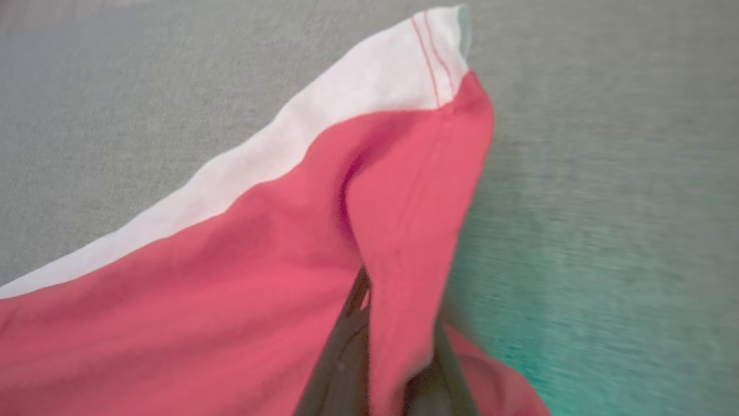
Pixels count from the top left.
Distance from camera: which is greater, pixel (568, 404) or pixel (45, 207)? pixel (45, 207)
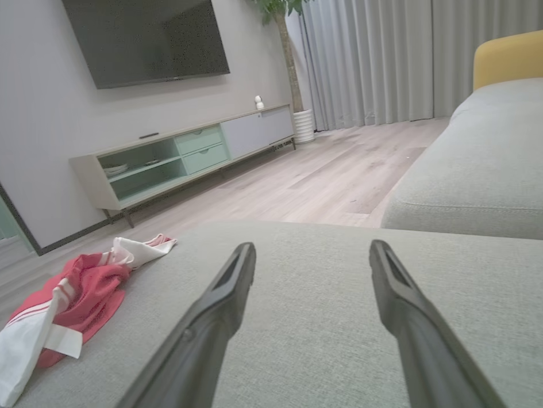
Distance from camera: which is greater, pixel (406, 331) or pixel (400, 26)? pixel (400, 26)
